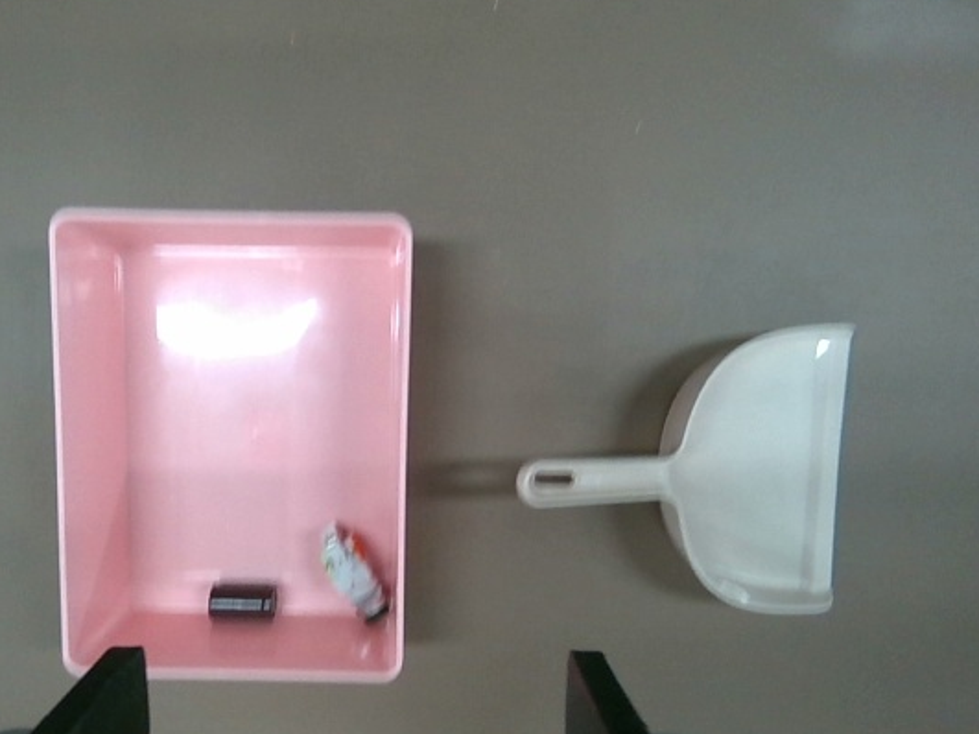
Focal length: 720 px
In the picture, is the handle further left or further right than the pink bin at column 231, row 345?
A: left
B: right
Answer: B
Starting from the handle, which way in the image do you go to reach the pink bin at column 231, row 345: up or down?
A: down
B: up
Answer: B
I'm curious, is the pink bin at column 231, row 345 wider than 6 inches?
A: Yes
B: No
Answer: A
